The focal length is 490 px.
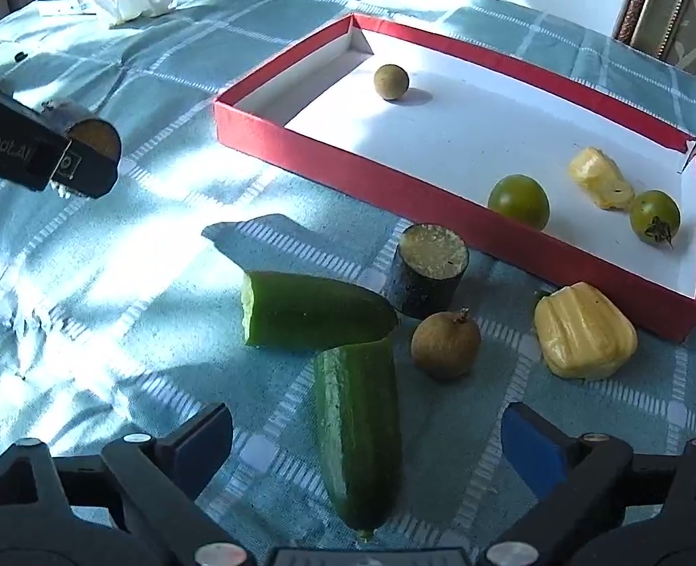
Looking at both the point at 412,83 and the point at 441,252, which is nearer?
the point at 441,252

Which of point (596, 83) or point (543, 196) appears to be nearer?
point (543, 196)

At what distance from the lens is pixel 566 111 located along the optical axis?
0.35 metres

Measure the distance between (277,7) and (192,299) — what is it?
37.2 cm

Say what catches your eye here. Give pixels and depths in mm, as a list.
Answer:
- brown longan (445, 346): 208 mm
- red tray (346, 167): 267 mm

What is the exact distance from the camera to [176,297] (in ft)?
0.78

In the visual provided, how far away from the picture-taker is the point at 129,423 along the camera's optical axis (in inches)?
7.77

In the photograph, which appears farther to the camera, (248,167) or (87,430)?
(248,167)

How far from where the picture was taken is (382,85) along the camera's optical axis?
13.27 inches

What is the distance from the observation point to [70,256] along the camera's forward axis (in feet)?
0.82

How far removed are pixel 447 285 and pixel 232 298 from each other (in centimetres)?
10.5

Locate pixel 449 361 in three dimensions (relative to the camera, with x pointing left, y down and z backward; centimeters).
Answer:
(-4.3, 3.3, -20.8)

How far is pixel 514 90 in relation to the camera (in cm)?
36.4

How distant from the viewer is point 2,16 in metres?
0.78

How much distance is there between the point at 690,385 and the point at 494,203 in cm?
15.1

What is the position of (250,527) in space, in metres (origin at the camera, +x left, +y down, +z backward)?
(0.039, 0.096, -0.177)

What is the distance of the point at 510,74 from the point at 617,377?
0.840 ft

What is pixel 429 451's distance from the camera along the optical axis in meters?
0.20
